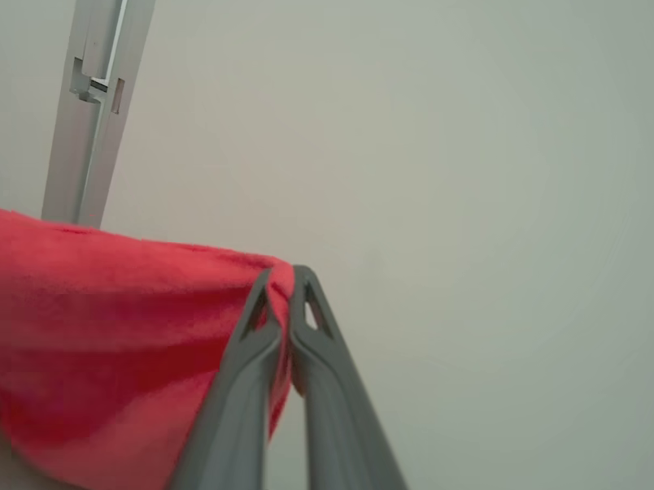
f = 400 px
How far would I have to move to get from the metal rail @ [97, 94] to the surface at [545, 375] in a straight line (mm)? 536 millimetres
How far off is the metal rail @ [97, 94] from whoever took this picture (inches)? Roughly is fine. 15 inches
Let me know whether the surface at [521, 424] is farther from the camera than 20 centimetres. Yes
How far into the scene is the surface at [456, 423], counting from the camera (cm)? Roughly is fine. 47 centimetres
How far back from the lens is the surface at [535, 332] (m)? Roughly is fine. 0.43 metres
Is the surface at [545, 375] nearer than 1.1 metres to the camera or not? Yes
